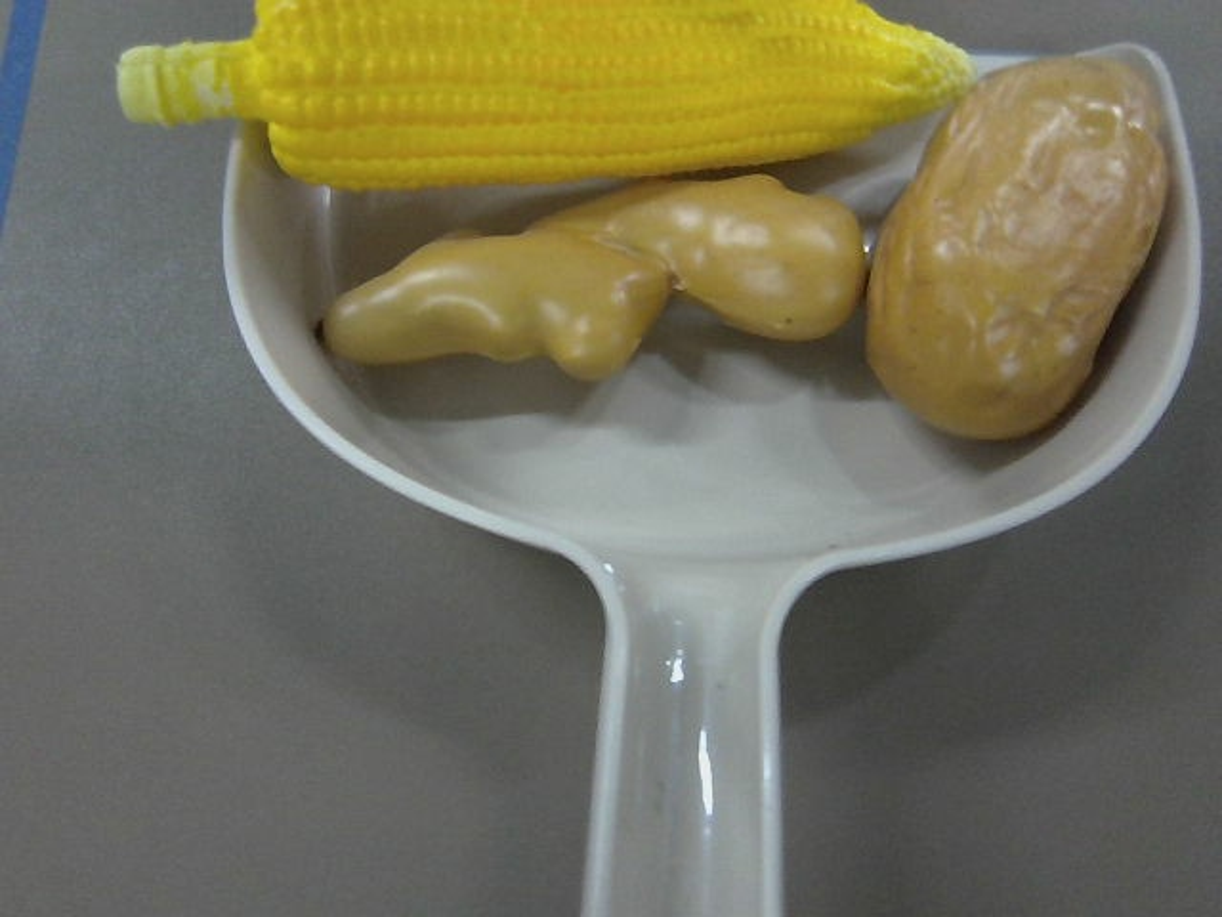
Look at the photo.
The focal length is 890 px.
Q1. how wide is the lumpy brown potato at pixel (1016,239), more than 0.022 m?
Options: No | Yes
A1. Yes

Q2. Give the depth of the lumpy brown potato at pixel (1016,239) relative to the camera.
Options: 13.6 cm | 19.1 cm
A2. 19.1 cm

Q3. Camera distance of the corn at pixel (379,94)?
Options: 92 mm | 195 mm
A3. 195 mm

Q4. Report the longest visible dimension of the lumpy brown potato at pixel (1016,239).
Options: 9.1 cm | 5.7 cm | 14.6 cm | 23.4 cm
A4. 9.1 cm

